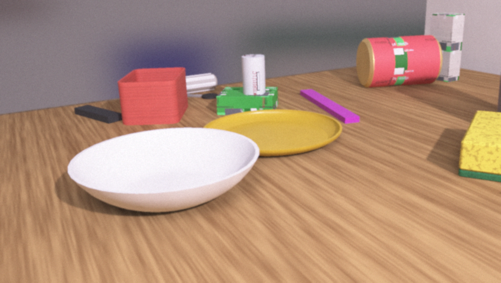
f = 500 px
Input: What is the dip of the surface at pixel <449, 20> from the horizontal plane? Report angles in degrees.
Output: 90
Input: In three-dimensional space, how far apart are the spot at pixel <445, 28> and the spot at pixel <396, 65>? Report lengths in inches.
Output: 4.4
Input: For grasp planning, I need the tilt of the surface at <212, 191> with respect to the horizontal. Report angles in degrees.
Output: 51
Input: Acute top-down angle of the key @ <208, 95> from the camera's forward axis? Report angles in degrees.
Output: 71
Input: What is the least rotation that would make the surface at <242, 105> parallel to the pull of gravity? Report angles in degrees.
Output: 0
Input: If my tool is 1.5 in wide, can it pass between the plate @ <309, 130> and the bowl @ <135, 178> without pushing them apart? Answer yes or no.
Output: no
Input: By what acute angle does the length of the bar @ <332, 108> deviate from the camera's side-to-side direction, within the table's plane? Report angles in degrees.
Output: 76
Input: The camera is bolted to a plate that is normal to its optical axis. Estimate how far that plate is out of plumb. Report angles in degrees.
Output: 18
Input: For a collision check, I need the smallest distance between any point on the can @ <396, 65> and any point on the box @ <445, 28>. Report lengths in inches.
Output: 0.3
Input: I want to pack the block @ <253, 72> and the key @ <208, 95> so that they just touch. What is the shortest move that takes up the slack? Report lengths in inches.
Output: 1.6
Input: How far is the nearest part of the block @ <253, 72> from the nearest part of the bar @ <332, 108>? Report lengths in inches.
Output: 1.8
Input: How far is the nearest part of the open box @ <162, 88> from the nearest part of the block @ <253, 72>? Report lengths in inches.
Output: 1.8
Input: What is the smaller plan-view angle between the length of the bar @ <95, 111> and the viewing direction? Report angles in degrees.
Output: 47
